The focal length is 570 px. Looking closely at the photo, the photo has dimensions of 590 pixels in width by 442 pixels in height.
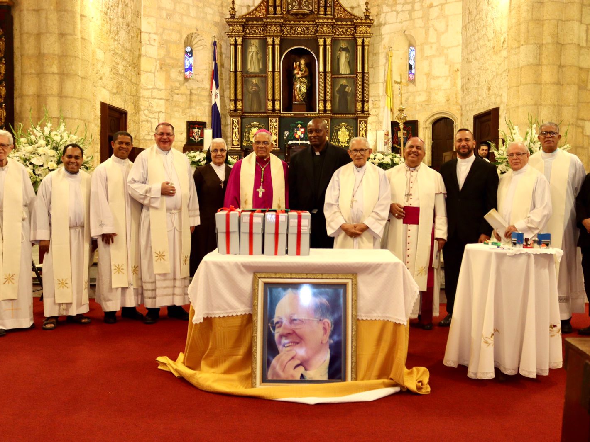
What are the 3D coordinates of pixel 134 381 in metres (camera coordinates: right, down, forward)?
(-1.13, 1.14, 4.06)

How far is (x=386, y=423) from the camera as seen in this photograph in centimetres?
331

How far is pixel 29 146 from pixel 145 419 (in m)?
4.23

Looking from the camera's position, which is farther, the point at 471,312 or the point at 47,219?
the point at 47,219

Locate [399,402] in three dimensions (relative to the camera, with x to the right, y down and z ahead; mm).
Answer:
(675, 1171, 3656)

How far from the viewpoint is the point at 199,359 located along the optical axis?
4.17 metres

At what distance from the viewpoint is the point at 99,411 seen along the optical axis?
351cm

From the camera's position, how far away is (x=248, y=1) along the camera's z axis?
579 inches

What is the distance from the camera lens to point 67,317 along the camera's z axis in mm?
5942

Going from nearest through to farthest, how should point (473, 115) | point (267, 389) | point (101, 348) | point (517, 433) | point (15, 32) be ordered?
point (517, 433) → point (267, 389) → point (101, 348) → point (15, 32) → point (473, 115)

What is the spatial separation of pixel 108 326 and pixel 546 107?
7914 millimetres

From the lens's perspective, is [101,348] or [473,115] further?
[473,115]

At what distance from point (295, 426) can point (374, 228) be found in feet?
7.57

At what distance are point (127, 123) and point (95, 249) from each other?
7.05m

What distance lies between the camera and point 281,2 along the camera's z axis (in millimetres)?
13747

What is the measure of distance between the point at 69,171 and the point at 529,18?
7.96 meters

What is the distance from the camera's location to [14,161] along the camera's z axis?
558cm

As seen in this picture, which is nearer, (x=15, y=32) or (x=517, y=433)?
(x=517, y=433)

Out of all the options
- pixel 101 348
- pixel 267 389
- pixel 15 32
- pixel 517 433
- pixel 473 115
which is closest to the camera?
pixel 517 433

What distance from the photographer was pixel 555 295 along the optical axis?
410 centimetres

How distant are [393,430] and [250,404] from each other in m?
0.93

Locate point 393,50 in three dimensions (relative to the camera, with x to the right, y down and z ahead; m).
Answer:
(2.53, -4.40, 14.61)

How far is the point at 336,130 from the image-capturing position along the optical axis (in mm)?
13691
